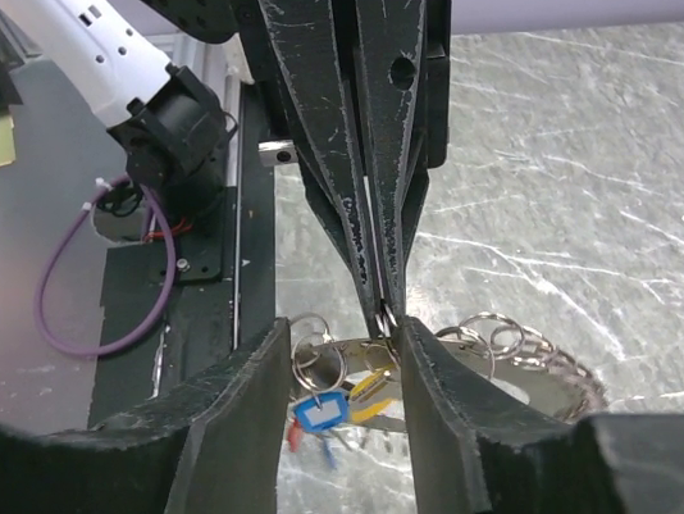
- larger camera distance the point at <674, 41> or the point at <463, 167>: The point at <674, 41>
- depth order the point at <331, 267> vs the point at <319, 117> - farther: The point at <331, 267>
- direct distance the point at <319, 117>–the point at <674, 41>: 73.3 centimetres
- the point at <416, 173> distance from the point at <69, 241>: 44.2 centimetres
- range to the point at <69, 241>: 52.0 centimetres
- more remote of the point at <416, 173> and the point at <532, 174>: The point at <532, 174>
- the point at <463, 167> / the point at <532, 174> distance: 7.7 centimetres
